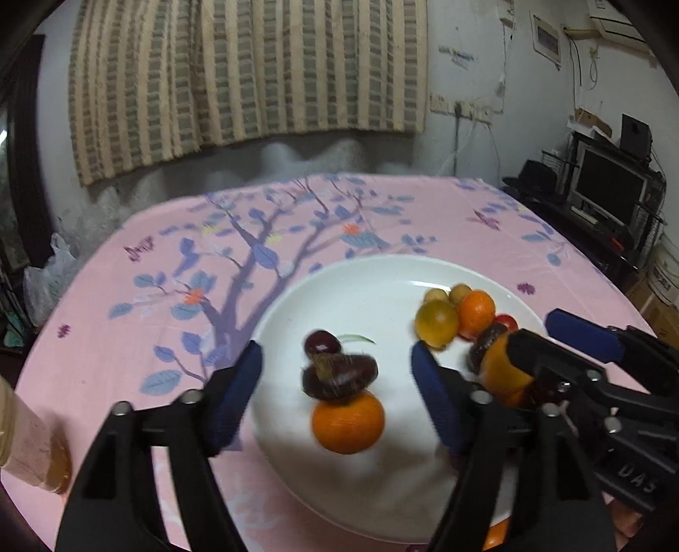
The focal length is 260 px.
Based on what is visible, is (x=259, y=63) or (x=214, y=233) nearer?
(x=214, y=233)

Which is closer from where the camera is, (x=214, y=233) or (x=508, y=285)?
(x=508, y=285)

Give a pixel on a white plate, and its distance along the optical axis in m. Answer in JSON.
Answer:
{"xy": [382, 285], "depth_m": 0.259}

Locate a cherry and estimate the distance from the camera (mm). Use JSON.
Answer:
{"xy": [321, 342], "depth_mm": 186}

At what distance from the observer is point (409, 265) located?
0.267 meters

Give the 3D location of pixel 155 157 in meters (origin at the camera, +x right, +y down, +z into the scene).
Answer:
(-0.603, -0.410, 0.652)

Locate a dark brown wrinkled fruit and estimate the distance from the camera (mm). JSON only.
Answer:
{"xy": [339, 376], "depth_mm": 131}

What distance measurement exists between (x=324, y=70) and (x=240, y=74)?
277 mm

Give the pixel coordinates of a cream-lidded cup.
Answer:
(25,446)

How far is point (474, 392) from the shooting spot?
0.237 feet

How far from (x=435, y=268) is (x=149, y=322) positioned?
31.6 cm

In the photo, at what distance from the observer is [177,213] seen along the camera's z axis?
0.437 metres

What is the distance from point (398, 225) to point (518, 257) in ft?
0.644

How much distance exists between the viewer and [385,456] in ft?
0.450

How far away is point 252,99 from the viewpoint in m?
0.655

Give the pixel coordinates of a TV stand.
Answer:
[581,225]

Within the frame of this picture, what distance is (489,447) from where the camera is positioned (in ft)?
0.157

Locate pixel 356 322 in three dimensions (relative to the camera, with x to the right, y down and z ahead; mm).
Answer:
(19, 38, 231)

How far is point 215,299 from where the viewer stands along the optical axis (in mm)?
261

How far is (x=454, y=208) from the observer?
1.485ft

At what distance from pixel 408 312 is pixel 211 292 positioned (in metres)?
0.211

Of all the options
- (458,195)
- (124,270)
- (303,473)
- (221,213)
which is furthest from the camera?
(458,195)
